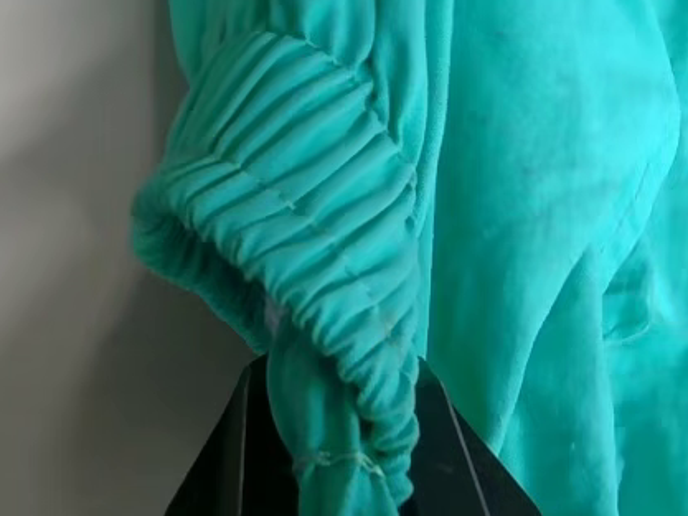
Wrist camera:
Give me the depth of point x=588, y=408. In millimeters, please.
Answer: Roughly 122 mm.
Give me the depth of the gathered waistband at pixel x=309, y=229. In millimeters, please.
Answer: Roughly 64 mm.
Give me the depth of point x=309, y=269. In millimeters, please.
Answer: Roughly 62 mm.
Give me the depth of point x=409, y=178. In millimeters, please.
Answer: Roughly 73 mm.
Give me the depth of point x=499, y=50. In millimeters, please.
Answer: Roughly 105 mm.
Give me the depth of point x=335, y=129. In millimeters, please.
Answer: Roughly 69 mm.
